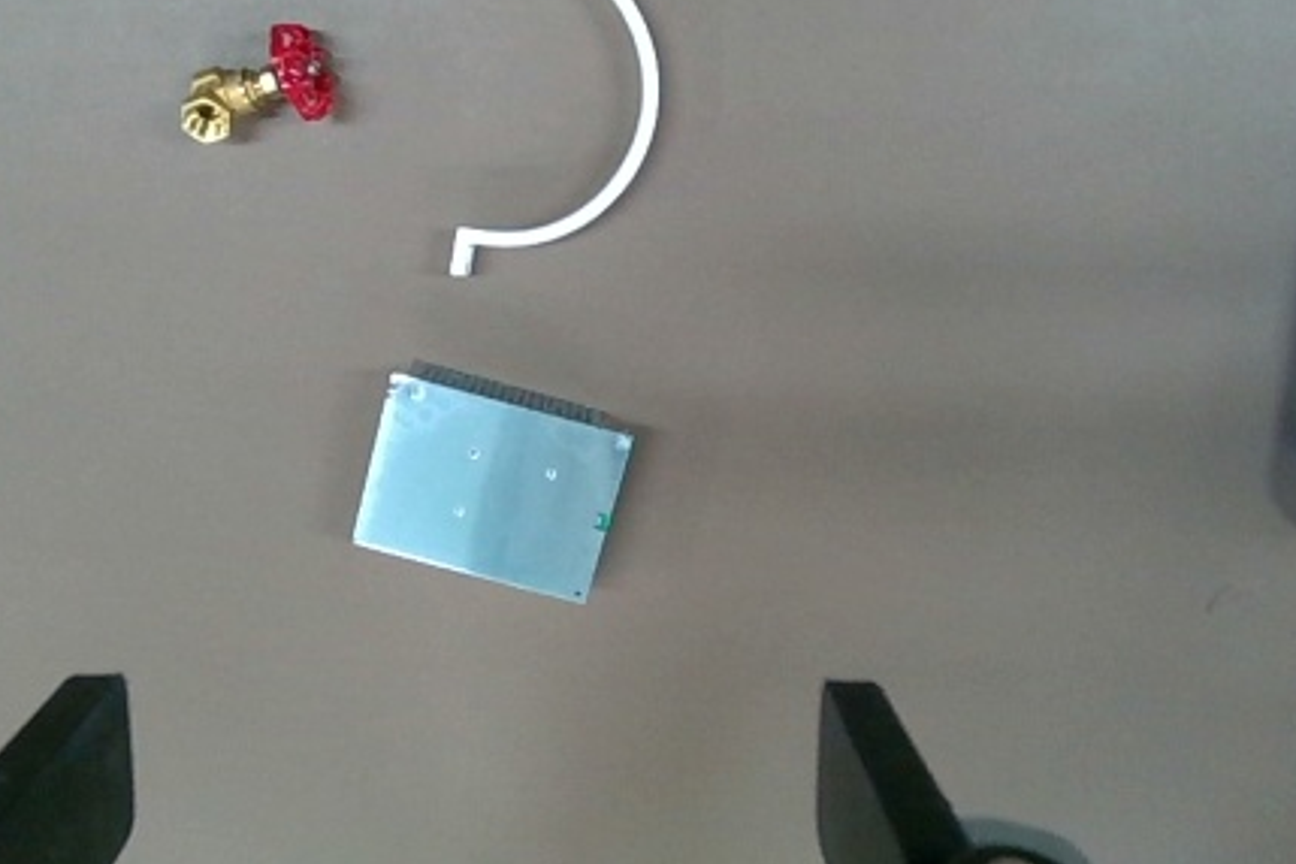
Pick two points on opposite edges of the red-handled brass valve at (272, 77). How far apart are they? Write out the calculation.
Actual size ≈ 7.5 cm
Opposite edges: (188, 96), (327, 65)
Size in the image = √((327 − 188)² + (96 − 65)²) = 142 px
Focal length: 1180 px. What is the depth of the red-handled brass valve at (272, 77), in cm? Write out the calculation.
Depth = focal length × actual size ÷ size in the image = 1180 × 7.5 ÷ 142 = 62.3 cm
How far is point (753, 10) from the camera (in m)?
0.605
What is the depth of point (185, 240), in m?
0.639
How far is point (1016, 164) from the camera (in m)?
0.614
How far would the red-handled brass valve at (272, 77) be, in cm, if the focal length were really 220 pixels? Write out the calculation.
Depth = focal length × actual size ÷ size in the image = 220 × 7.5 ÷ 142 = 11.6 cm
